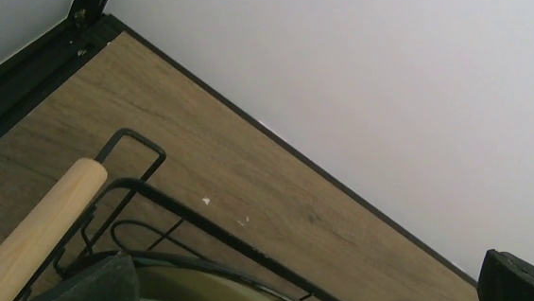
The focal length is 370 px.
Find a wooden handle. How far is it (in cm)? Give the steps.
Pixel: (25, 248)
Opposite edges: (25, 219), (56, 243)
Apparent size = sqrt((56 - 25)^2 + (243 - 219)^2) = 39 px
True size: about 1.8 cm
Distance from the camera = focal length * true size / apparent size = 370 * 1.8 / 39 = 17.1 cm
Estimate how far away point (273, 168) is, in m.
0.58
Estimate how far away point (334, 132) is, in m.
0.62
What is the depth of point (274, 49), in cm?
53.6
